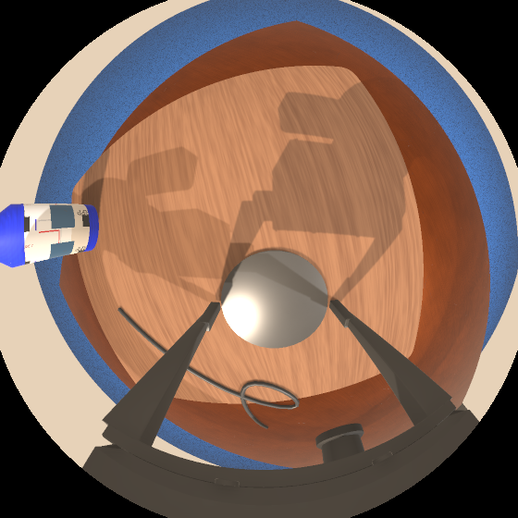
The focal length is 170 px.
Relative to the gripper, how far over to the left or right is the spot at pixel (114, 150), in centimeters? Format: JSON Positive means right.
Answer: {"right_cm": -19.1}
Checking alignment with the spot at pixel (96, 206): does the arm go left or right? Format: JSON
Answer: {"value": "left"}
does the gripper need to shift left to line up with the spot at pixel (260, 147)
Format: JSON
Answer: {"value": true}
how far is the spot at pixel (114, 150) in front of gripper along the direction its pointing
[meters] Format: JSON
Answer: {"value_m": 0.022}
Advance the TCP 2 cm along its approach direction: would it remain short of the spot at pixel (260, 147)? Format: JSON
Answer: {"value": false}
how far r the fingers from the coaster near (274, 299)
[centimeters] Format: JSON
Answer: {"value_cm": 0.6}
